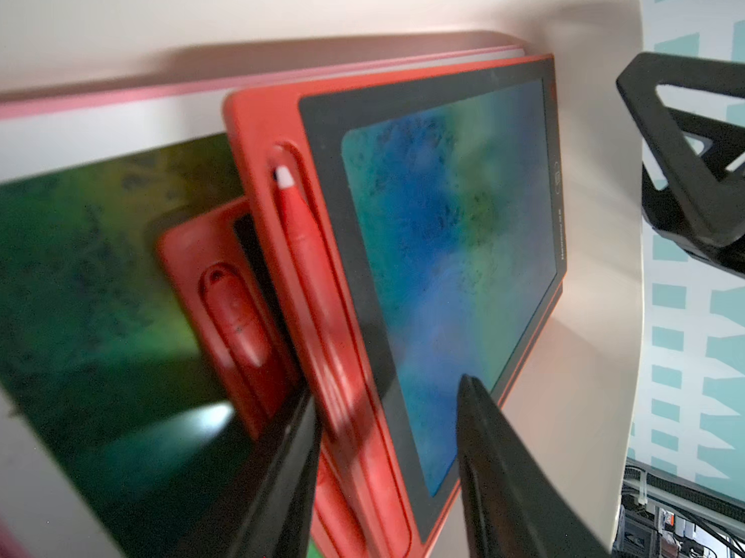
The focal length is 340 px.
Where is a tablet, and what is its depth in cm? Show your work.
Location: (423, 157)
Edges: (387, 74), (437, 531)
Size in pixels = √((437 − 387)² + (531 − 74)²) = 460 px
Physical size ≈ 14.3 cm
Depth = focal length × physical size ÷ size in pixels = 340 × 14.3 ÷ 460 = 10.6 cm
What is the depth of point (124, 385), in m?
0.070
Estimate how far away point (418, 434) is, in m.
0.110
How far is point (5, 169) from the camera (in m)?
0.056
